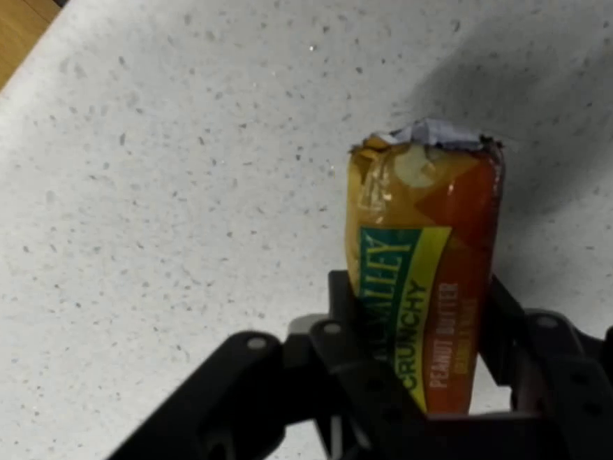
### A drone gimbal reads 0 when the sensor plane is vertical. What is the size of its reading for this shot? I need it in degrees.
about 66°

